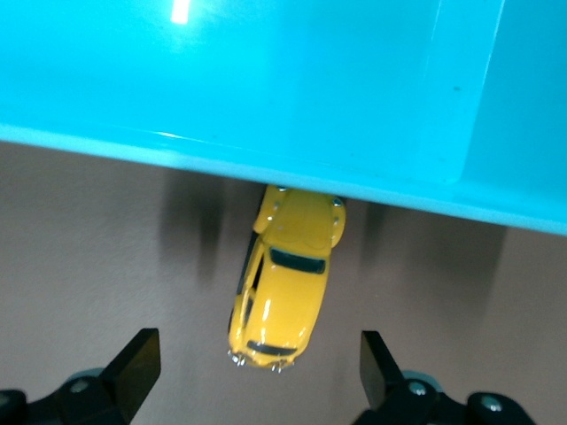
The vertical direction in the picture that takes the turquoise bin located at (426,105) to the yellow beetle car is down.
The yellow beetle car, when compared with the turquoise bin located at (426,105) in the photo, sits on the left.
